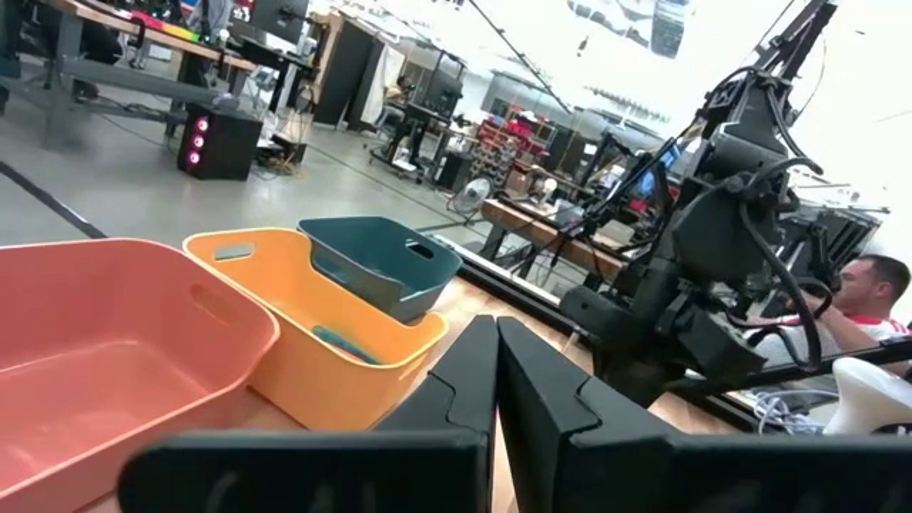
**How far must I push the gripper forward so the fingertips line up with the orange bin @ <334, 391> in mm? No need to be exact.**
166 mm

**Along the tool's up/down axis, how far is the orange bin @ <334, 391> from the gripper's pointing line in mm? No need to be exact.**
133 mm down

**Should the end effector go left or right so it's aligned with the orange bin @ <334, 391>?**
Left

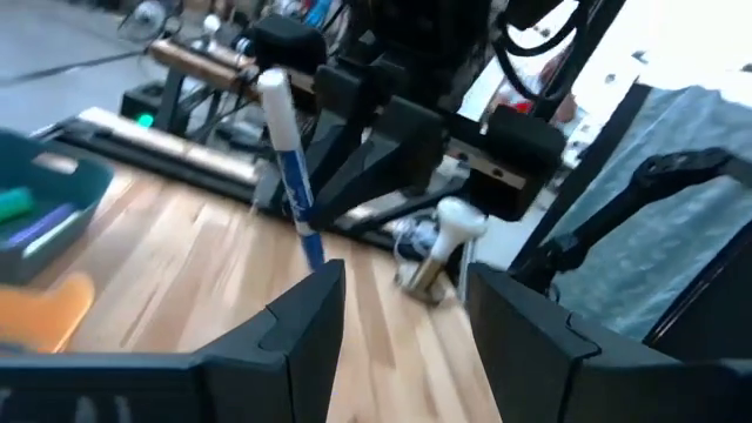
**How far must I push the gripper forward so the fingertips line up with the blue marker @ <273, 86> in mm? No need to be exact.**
43 mm

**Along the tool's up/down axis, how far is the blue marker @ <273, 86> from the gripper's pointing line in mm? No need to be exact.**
52 mm up

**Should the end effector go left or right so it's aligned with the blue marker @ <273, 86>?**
Left

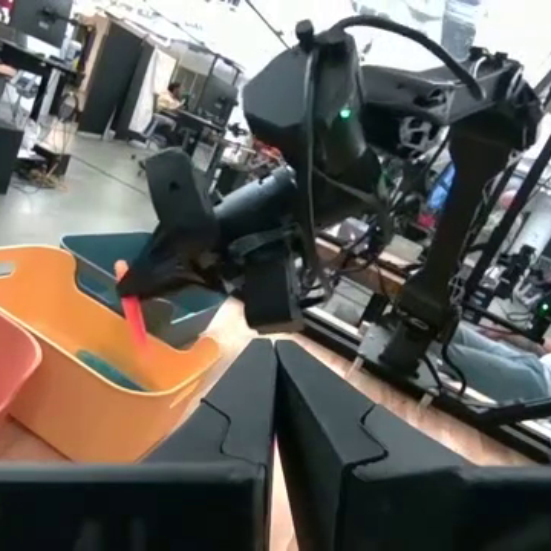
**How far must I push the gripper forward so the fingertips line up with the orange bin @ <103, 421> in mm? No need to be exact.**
166 mm

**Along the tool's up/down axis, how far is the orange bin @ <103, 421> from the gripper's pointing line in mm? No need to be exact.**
135 mm down

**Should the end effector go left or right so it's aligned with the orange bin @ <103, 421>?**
Left

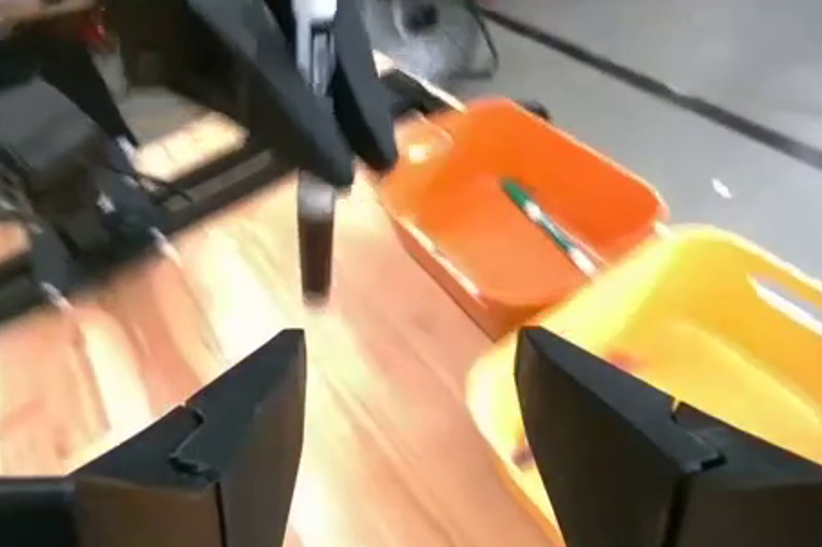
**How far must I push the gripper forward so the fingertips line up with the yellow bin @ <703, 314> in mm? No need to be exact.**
257 mm

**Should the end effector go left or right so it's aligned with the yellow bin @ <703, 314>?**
Right

